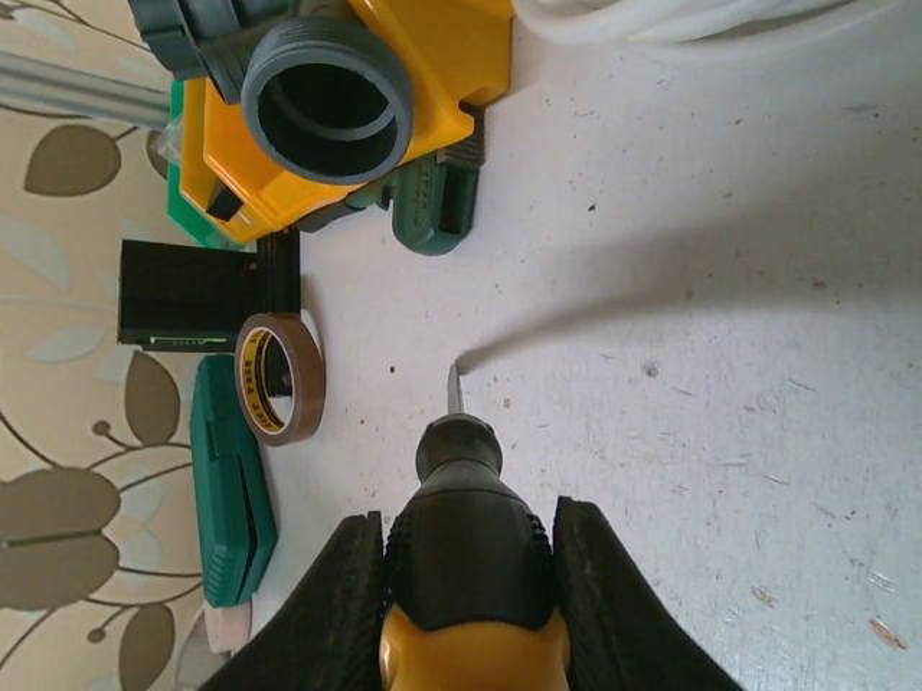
Question: To center the gripper on the tape roll at (285, 330), go left or right? Reply in plain English.
Answer: For the tape roll at (285, 330), it's left.

Question: How far forward along the tool axis does the tape roll at (285, 330) sit relative to the gripper's fingertips? Round it. Reply in plain English.
Answer: Estimated 28 centimetres.

